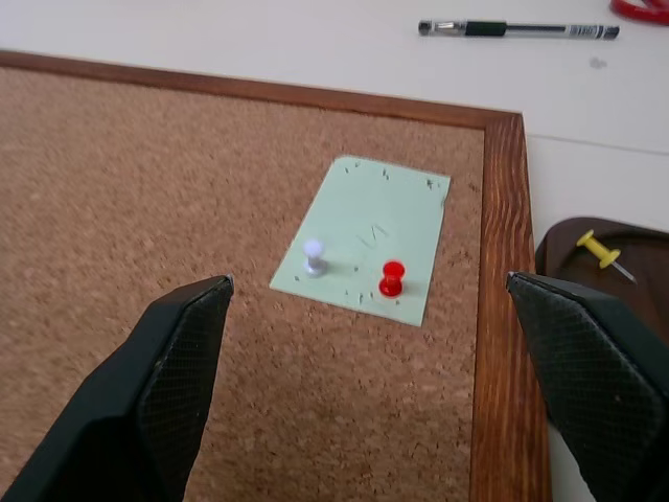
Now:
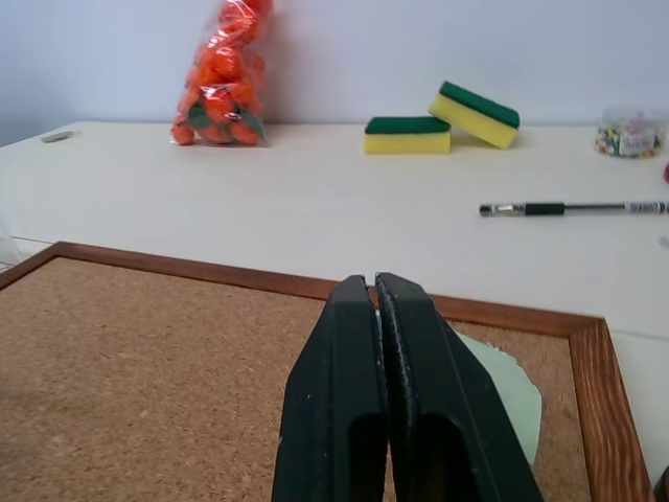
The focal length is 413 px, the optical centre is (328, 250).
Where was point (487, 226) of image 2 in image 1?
[425, 44]
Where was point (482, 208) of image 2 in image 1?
[421, 25]
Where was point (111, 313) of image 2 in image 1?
out of view
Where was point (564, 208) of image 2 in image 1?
[506, 28]
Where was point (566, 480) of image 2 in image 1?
[461, 233]
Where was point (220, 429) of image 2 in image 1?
[121, 206]
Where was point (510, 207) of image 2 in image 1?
[451, 25]
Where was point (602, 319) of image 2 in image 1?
[519, 114]
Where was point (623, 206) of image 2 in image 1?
[564, 28]
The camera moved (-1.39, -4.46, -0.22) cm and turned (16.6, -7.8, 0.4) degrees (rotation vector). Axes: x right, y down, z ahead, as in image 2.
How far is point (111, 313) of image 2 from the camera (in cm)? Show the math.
Same point in image 1: out of view, so can't triangulate
Depth by eye: about 25.5 cm
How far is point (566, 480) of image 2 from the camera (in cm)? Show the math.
Same point in image 1: (461, 233)
Lens distortion: small
Corrected for the turn = (461, 233) rotated by (-16.6, 7.8, -0.4) degrees = (532, 356)
Shift in y = 356 - 480 = -124 px
Pixels from centre = 356 - 250 = 106 px
Depth = (focal length * move down - pixels from centre * move ahead) / shift = (413 * (-4.46) - 106 * (-0.22)) / (-124) = (-1841.98 - (-23.32)) / (-124) = -1818.66 / (-124) = 14.7 cm
